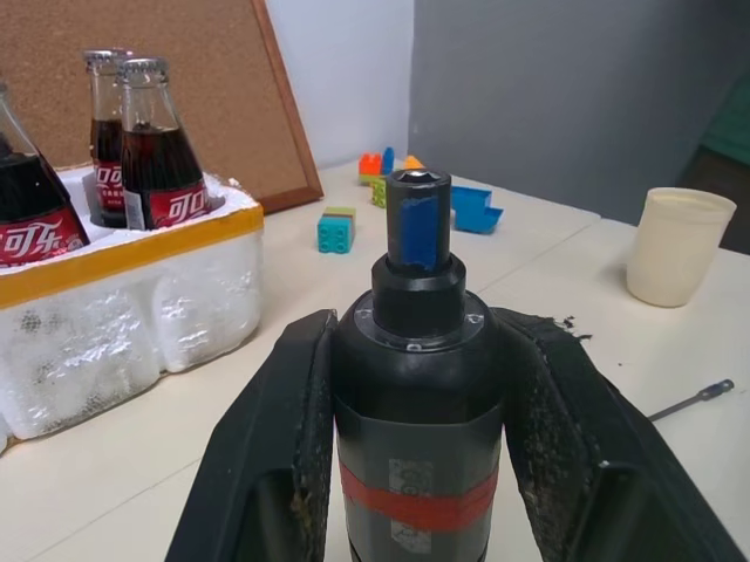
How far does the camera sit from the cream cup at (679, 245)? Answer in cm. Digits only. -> 35.6
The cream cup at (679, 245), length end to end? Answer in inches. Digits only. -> 3.9
